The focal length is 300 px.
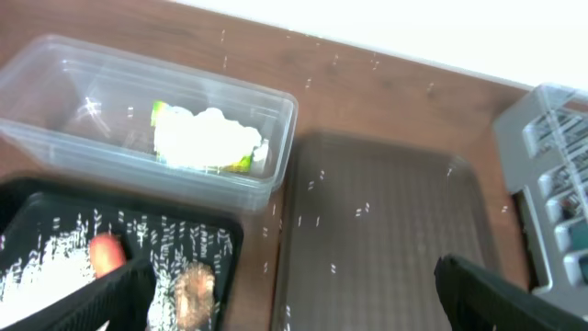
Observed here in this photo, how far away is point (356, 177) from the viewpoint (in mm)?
442

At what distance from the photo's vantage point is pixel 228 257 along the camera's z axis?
1.157 feet

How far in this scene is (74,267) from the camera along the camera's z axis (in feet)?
1.042

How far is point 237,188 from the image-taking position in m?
0.325

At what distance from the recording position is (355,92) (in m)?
0.536

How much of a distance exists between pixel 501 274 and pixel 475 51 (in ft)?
1.403

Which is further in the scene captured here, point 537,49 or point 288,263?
point 537,49

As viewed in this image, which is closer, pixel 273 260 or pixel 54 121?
pixel 273 260

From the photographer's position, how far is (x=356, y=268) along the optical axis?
0.375m

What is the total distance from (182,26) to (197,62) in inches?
4.00

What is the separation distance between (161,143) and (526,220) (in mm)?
535

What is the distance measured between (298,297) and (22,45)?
22.09 inches

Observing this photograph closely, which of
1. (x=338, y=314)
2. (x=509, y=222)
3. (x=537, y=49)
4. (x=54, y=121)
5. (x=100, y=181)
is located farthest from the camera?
(x=537, y=49)

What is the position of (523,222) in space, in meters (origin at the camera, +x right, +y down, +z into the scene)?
(0.345, 0.085, 0.449)

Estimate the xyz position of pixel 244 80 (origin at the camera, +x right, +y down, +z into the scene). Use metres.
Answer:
(-0.087, -0.145, 0.505)

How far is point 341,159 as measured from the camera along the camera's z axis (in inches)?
17.84

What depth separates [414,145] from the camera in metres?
0.497
